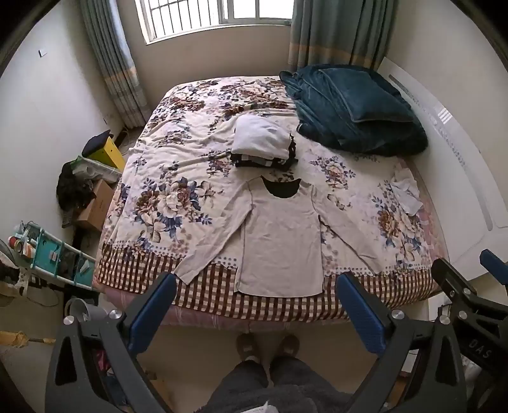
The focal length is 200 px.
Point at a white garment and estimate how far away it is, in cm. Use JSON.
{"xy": [258, 137], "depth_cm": 79.3}
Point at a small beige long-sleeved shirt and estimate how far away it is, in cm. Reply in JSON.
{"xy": [279, 230], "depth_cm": 74.4}
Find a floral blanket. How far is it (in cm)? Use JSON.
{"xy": [180, 178], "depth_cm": 87.1}
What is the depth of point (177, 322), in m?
0.628
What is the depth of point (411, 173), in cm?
87.5
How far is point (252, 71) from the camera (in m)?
1.513
